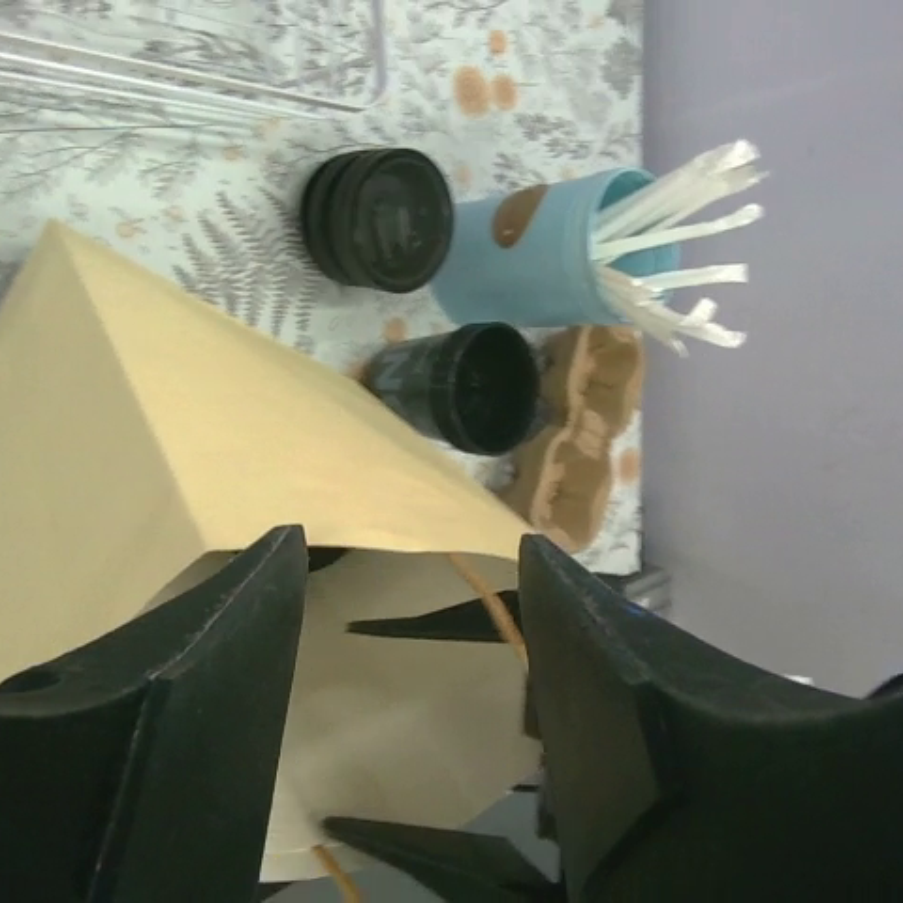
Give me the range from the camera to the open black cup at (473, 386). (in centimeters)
52.2 centimeters
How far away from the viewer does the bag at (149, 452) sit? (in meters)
0.209 meters
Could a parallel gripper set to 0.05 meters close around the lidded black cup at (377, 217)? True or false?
false
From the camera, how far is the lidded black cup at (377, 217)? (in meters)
0.475 meters
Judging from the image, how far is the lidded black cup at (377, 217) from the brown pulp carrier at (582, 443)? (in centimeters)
29.0 centimeters
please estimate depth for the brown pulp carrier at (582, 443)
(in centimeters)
66.0 centimeters
